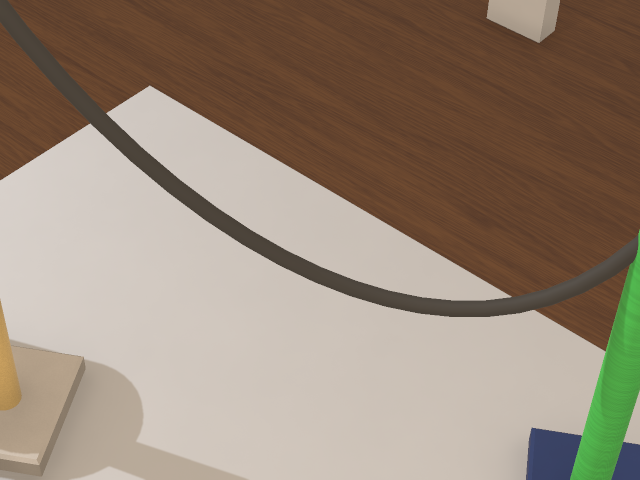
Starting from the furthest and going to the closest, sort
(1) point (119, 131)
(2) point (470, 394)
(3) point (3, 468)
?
(2) point (470, 394), (3) point (3, 468), (1) point (119, 131)

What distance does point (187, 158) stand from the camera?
905 mm

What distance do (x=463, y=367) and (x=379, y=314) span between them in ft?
0.215

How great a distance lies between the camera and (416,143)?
1.996 metres

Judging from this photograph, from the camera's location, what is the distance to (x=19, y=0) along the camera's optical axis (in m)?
2.251

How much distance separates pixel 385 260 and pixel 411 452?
0.508 ft

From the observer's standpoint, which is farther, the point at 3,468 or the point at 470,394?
the point at 470,394

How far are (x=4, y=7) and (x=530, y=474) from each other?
377mm

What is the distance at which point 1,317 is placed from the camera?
678mm

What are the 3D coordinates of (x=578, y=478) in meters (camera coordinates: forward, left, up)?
(0.675, -0.138, -0.127)

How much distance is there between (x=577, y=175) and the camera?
6.399ft

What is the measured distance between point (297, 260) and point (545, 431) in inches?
8.11

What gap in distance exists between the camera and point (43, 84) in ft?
6.825

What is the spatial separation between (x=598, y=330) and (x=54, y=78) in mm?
1287

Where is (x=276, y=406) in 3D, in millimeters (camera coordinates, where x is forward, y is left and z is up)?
(748, 26, -98)

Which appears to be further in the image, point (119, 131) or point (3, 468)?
point (3, 468)

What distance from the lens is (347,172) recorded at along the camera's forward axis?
1943 mm

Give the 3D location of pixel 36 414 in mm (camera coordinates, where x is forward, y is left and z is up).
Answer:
(721, 161, -99)

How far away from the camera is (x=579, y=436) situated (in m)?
0.719

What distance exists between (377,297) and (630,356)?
0.123m

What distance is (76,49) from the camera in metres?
2.151

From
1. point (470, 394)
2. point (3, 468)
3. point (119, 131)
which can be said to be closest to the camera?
point (119, 131)

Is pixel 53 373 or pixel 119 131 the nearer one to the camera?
pixel 119 131
